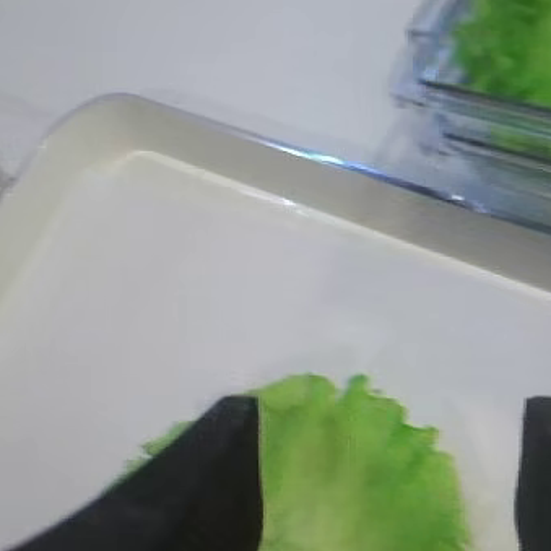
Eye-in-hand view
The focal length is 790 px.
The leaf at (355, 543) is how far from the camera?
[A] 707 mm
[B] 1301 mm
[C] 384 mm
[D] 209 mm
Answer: D
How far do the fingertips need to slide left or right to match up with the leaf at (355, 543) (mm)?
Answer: 9 mm to the left
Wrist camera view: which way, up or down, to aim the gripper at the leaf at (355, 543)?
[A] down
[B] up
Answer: A
